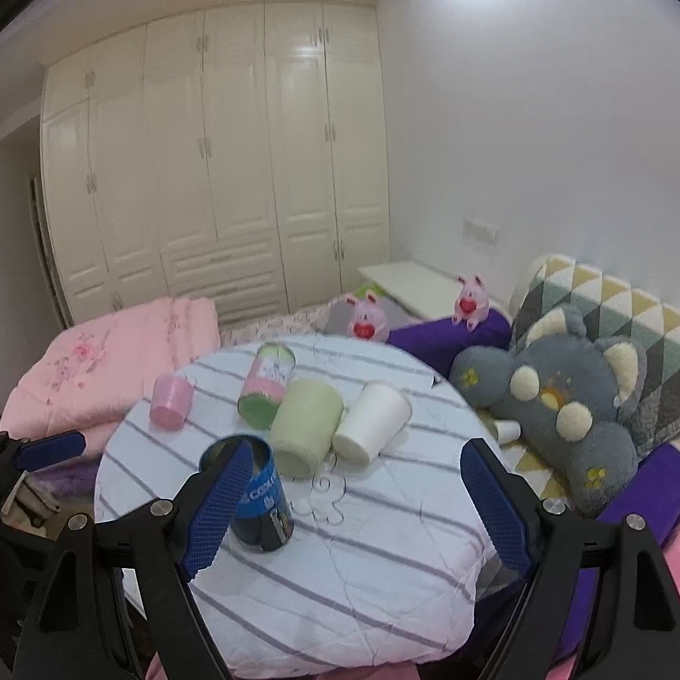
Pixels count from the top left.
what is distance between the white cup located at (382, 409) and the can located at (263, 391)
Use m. It's about 0.154 meters.
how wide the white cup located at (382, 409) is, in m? 0.059 meters
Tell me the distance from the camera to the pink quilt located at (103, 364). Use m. 0.910 meters.
